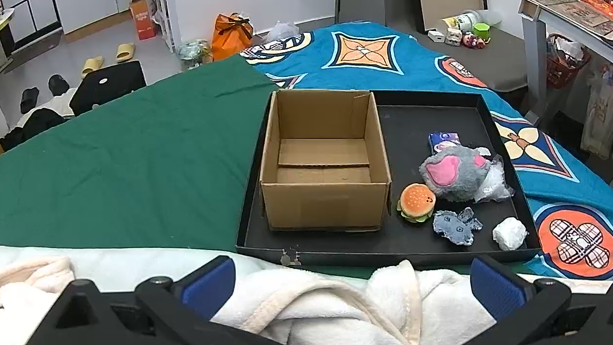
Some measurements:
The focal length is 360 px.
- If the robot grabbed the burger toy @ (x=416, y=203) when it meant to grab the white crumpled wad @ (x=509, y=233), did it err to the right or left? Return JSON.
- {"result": "left"}
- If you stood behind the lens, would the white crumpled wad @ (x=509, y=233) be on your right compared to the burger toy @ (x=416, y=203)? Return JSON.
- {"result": "yes"}
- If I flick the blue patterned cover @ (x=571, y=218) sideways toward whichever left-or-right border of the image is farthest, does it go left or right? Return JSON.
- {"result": "left"}
